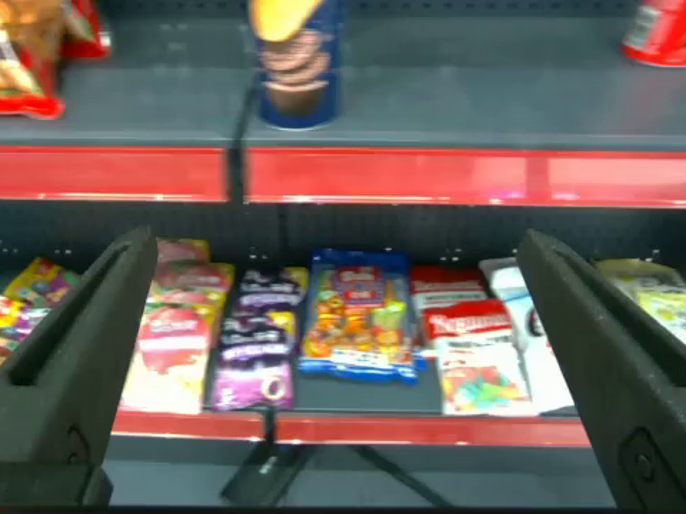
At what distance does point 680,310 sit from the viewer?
30.35 inches

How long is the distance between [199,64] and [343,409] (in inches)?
18.25

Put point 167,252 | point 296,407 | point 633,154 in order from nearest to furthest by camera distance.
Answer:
point 633,154 < point 296,407 < point 167,252

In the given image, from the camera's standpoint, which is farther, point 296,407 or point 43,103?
point 296,407

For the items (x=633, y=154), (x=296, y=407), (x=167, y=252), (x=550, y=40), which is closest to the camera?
(x=633, y=154)

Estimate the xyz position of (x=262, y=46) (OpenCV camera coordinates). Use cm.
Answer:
(-5.7, -14.7, 32.3)

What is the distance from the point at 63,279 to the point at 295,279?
397 mm

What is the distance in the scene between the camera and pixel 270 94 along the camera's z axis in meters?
0.344

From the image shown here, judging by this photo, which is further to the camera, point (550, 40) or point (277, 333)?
point (277, 333)

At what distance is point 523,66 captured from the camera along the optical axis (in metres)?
0.468

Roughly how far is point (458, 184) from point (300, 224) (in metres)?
0.445

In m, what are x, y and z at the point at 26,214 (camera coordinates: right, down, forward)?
(-0.552, -0.074, 0.770)

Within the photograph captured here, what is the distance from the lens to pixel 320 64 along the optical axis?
330 mm

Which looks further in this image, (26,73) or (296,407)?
(296,407)

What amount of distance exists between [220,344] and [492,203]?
0.476 meters

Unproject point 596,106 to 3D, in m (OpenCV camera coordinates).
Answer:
(0.210, -0.125, 0.407)

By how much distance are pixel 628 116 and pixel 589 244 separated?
1.636ft

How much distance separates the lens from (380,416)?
2.108 feet

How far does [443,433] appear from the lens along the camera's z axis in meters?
0.658

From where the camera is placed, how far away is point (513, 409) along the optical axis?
25.85 inches

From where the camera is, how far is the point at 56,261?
0.809 metres

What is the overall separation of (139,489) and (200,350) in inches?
17.80

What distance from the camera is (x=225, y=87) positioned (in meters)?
0.417
